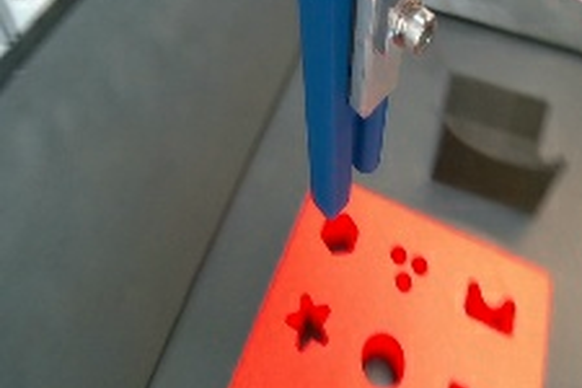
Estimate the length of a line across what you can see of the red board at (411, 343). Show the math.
Real size: about 24.3 cm
Edge pixels: (254, 330), (545, 355)
Apparent size = sqrt((545 - 254)^2 + (355 - 330)^2) = 292 px
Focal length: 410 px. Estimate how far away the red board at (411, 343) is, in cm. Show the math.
Distance = focal length * real size / apparent size = 410 * 24.3 / 292 = 34.1 cm
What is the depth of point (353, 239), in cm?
40.9
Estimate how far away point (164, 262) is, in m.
0.395
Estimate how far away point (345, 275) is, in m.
0.367
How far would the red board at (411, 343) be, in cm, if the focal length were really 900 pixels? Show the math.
Distance = focal length * real size / apparent size = 900 * 24.3 / 292 = 74.9 cm
